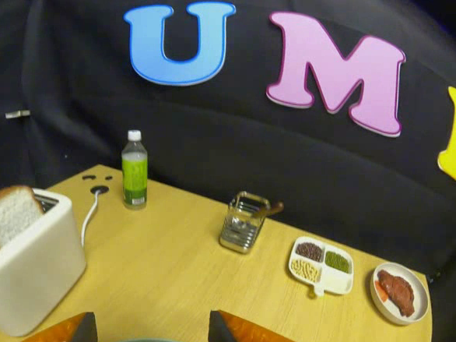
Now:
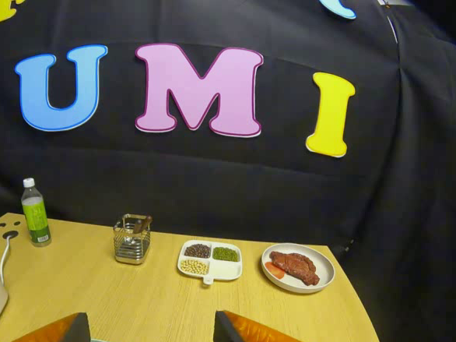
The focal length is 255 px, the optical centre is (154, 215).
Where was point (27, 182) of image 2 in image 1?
[133, 135]
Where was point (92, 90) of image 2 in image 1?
[218, 47]
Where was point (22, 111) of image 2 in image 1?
[132, 60]
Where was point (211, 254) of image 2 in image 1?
[323, 258]
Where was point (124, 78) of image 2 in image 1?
[254, 41]
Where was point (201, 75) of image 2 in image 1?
[344, 55]
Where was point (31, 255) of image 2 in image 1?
[121, 218]
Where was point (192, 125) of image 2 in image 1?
[331, 107]
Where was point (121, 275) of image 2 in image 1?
[223, 263]
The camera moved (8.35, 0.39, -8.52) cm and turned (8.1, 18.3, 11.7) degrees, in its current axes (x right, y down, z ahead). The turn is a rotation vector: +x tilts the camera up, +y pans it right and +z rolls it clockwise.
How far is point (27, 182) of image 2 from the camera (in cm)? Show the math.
In image 1: (133, 135)
Lens distortion: too large to triangulate
Estimated depth: about 61.7 cm
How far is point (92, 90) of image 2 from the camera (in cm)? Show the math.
In image 1: (218, 47)
Lens distortion: too large to triangulate
Estimated depth: about 63.9 cm
